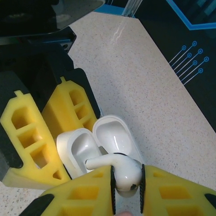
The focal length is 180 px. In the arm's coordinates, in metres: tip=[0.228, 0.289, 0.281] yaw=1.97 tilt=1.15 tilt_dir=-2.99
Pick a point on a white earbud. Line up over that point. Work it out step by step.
White earbud: at (123, 172)
Spot straight below the gripper: (127, 175)
Gap right in the image ≈ -0.007 m
Gap up in the image ≈ -0.002 m
Image right, in the arm's axes = (cos(yaw), sin(yaw)) = (cos(1.97), sin(1.97)) = (-0.389, 0.921)
Image up, in the arm's axes = (-sin(yaw), cos(yaw)) = (-0.921, -0.389)
Move = gap right × image right + gap up × image up = -0.007 × (-0.389, 0.921) + (-0.002) × (-0.921, -0.389) = (0.005, -0.006) m
Goal = tip + move = (0.228, 0.289) + (0.005, -0.006) = (0.233, 0.283) m
Distance to move = √(0.005² + (-0.006)²) = 0.008 m
Lined up before the move (within 0.02 m)? 0.008 < 0.02, so yes
